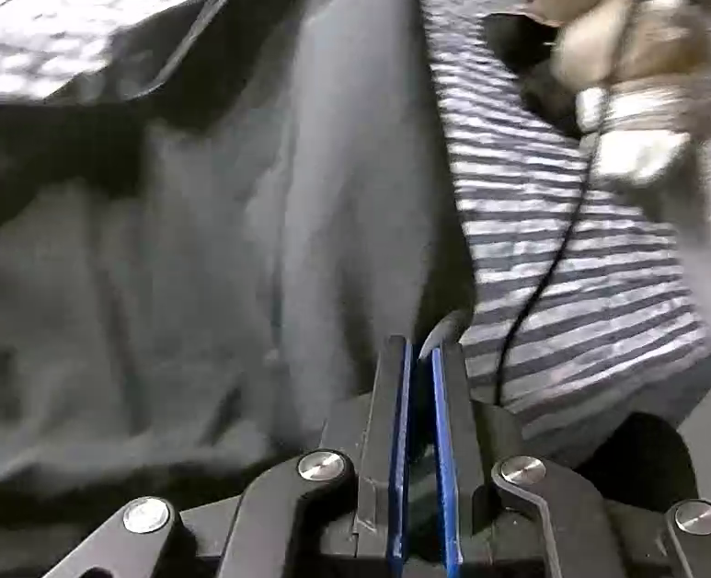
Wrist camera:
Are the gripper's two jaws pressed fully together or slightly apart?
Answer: Slightly apart
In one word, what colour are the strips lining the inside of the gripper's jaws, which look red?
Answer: Blue
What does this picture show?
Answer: A black robotic gripper points toward a large piece of dark grey fabric lying on striped cloth, with a dark cord and a blurry tan and white object at the upper right.
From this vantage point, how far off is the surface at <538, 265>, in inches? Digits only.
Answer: 17.5
